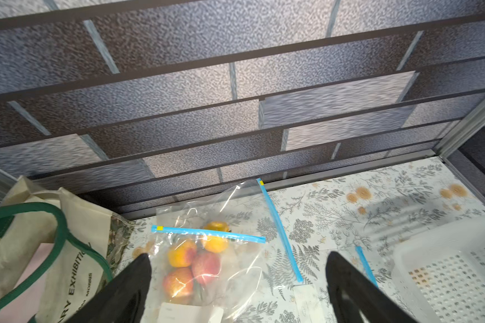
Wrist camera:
By how much, and which way, is the blue zipper strip located at [282, 235] off to the side of the gripper? (Unit: millimetres)
Right 121 millimetres

how far do the fingers have to go forward to get to the blue zipper strip located at [282, 235]
(Unit: millimetres)
285 millimetres

